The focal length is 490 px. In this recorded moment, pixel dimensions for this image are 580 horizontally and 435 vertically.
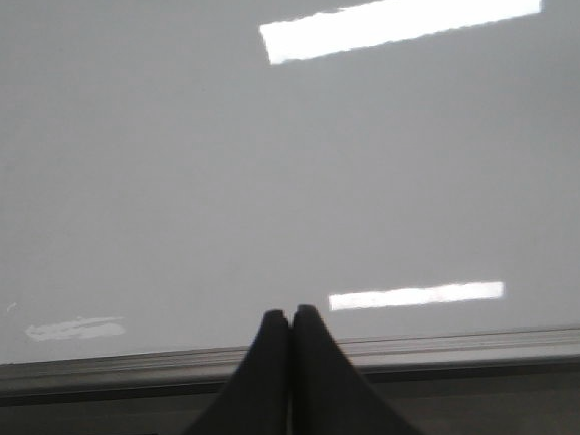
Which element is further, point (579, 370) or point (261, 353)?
point (579, 370)

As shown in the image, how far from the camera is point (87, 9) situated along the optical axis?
407 mm

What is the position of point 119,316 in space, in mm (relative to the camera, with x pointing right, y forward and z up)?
(-118, 345, -69)

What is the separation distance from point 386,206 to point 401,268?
0.139 ft

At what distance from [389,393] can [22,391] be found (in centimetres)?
24.8

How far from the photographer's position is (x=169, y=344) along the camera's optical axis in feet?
1.095

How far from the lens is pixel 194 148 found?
363mm

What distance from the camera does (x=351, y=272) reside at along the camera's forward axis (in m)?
0.322

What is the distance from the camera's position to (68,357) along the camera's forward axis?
13.56 inches

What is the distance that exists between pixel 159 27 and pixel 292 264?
0.218 metres

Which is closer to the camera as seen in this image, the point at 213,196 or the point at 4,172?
the point at 213,196

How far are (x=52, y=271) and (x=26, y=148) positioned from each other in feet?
0.340

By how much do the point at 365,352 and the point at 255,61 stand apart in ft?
0.730

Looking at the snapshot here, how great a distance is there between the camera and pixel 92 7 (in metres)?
0.406

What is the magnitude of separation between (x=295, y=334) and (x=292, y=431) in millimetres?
19

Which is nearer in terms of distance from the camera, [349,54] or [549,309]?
[549,309]

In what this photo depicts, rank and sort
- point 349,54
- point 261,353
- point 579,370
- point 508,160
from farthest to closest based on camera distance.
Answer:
point 349,54
point 508,160
point 579,370
point 261,353

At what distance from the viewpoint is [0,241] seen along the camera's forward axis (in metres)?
0.375

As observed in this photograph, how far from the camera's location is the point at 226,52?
0.376 meters

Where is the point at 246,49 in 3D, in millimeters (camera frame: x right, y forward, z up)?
(-33, 373, 127)

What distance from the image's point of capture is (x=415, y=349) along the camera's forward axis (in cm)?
30.5

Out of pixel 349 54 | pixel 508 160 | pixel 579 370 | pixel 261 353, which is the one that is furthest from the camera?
pixel 349 54

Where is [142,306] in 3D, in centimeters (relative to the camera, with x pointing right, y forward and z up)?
(-10.2, 34.3, -6.2)
